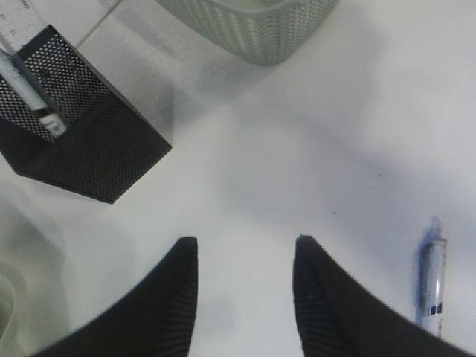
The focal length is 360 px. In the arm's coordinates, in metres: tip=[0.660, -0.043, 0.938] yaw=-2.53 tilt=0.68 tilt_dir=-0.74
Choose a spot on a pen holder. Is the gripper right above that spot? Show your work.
Pen holder: pixel (109, 146)
Going straight down, the gripper lands at: (278, 271)
Gap right in the image: about -0.108 m
Gap up in the image: about 0.079 m
Image right, in the arm's axes = (cos(yaw), sin(yaw)) = (cos(-2.53), sin(-2.53)) = (-0.819, -0.574)
Image up, in the arm's axes = (-sin(yaw), cos(yaw)) = (0.574, -0.819)
Move = gap right * image right + gap up * image up = -0.108 * (-0.819, -0.574) + 0.079 * (0.574, -0.819) = (0.134, -0.003) m
Target = tip + move = (0.660, -0.043) + (0.134, -0.003) = (0.794, -0.046) m
Length of the move = sqrt(0.134^2 + (-0.003)^2) = 0.134 m
Lined up (within 0.02 m)? 0.134 >= 0.02, so no
